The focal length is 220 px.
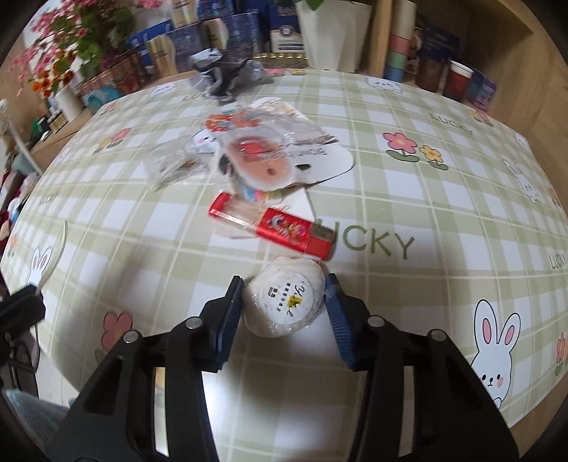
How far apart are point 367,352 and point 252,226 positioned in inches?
3.92

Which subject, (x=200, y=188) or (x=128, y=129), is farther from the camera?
(x=128, y=129)

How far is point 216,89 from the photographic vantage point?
0.252 metres

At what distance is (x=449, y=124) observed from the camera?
0.246 m

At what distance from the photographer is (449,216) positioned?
15.2cm

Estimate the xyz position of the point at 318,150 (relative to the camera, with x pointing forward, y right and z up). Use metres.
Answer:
(0.194, 0.032, 0.072)

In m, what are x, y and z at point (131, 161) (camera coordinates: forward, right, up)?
(0.214, -0.189, 0.082)

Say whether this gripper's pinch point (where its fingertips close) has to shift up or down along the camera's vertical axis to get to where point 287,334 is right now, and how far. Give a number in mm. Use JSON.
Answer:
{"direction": "down", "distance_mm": 23}

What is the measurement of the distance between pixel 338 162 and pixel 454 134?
0.736 feet

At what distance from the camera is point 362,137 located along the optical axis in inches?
8.30

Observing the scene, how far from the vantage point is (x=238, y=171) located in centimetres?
15.3

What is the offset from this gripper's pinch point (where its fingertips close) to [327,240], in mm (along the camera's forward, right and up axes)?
(4, 26, 28)

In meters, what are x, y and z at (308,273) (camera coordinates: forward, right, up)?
(0.117, 0.013, -0.025)

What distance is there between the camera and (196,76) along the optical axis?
0.253 m

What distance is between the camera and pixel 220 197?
0.490 feet

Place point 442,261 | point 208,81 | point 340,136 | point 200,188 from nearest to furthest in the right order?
1. point 442,261
2. point 200,188
3. point 340,136
4. point 208,81

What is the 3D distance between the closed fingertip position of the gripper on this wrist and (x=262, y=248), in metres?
0.032

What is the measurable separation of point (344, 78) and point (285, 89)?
0.419 ft

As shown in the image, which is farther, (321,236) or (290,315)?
(321,236)

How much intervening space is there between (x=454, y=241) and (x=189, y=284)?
20.3 centimetres

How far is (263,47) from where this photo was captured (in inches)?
20.43

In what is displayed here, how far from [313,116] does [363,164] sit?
9.7 cm

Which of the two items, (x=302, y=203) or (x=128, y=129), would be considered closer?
(x=302, y=203)

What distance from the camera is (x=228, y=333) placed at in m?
0.081

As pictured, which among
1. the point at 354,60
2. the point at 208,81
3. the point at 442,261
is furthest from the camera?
the point at 354,60

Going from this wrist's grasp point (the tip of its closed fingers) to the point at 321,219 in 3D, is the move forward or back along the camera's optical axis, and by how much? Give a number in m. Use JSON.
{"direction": "forward", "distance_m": 0.026}

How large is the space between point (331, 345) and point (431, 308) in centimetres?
7.2
